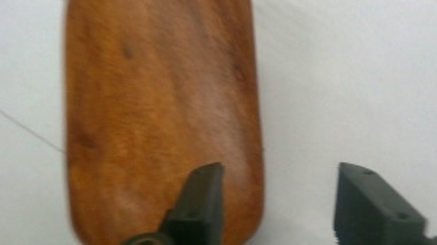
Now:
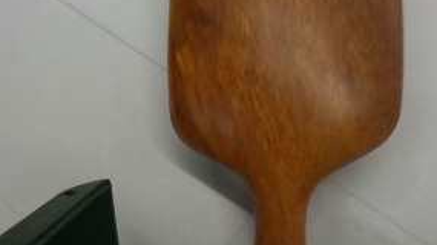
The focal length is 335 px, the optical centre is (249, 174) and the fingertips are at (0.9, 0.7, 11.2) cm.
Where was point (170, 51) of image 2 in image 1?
[67, 168]
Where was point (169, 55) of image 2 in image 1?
[65, 170]
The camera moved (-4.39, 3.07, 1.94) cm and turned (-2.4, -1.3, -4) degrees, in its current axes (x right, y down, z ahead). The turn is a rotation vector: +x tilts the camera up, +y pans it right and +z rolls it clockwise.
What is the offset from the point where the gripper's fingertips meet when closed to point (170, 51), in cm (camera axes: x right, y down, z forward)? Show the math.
In image 1: (67, 168)
Lens distortion: small
Corrected for the turn = (67, 168) rotated by (2.4, 1.3, 4) degrees = (78, 142)
Shift in x = 78 − 170 = -92 px
Pixels from centre = 78 − 249 = -171 px
Depth = (focal length × move right − pixels from centre × move ahead) ÷ shift = (335 × (-4.39) − (-171) × 1.94) ÷ (-92) = (-1470.65 − (-331.74)) ÷ (-92) = -1138.91 ÷ (-92) = 12.4 cm
Right of the camera = (x − centre x) × depth ÷ focal length = (170 − 249) × 12.4 ÷ 335 = -2.9 cm
Down from the camera = (y − centre y) × depth ÷ focal length = (51 − 174) × 12.4 ÷ 335 = -4.6 cm
Offset = (right, down, depth) − fingertips = (-2.9, -4.6, 12.4) − (0.9, 0.7, 11.2) = (-3.8, -5.3, 1.2) cm
Would closing now pinch that exact spot? no
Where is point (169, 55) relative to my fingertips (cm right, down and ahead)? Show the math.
In image 1: (65, 170)
Lens distortion: small
Corrected for the turn = (65, 170) rotated by (2.4, 1.3, 4) degrees = (76, 144)
Shift in x = 76 − 169 = -93 px
Pixels from centre = 76 − 249 = -173 px
Depth = (focal length × move right − pixels from centre × move ahead) ÷ shift = (335 × (-4.39) − (-173) × 1.94) ÷ (-93) = (-1470.65 − (-335.62)) ÷ (-93) = -1135.03 ÷ (-93) = 12.2 cm
Right of the camera = (x − centre x) × depth ÷ focal length = (169 − 249) × 12.2 ÷ 335 = -2.9 cm
Down from the camera = (y − centre y) × depth ÷ focal length = (55 − 174) × 12.2 ÷ 335 = -4.3 cm
Offset = (right, down, depth) − fingertips = (-2.9, -4.3, 12.2) − (0.9, 0.7, 11.2) = (-3.8, -5.0, 1.0) cm
Would closing now pinch that exact spot? no
